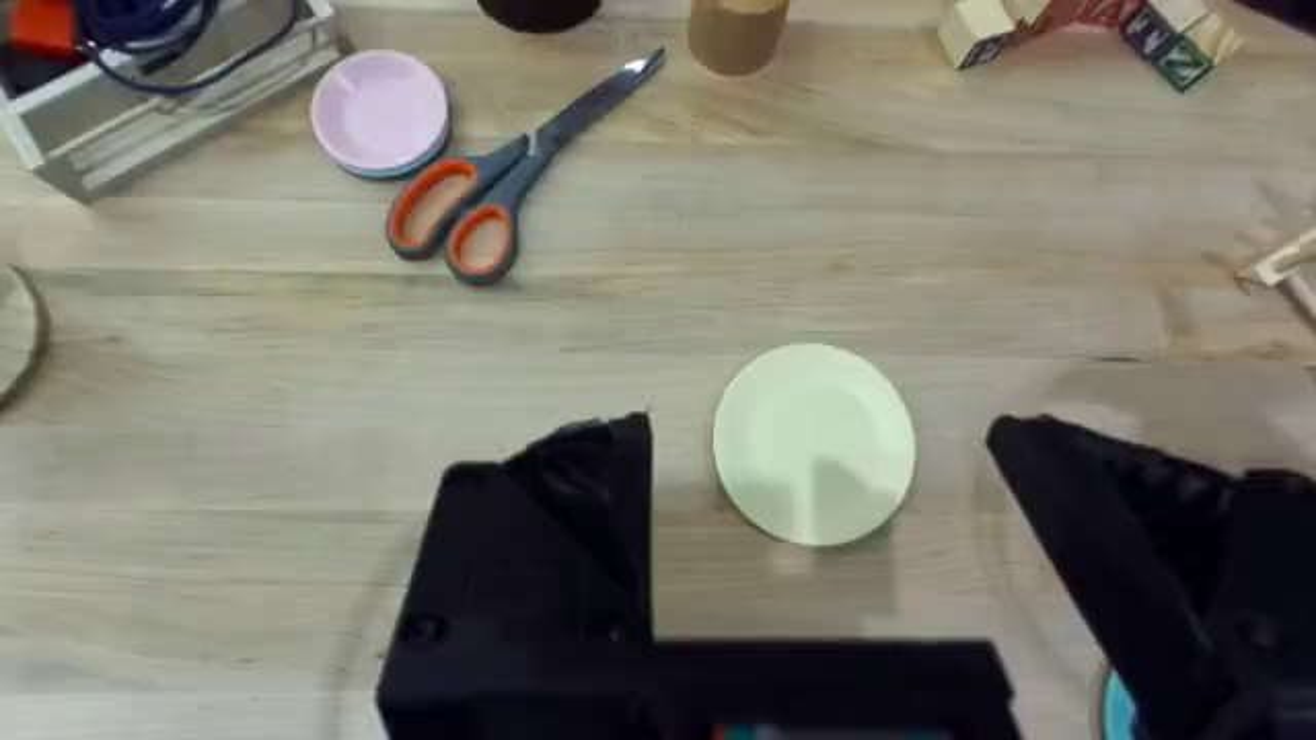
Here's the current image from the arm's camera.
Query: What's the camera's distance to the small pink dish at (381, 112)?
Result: 45.4 cm
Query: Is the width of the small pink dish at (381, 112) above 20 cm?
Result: no
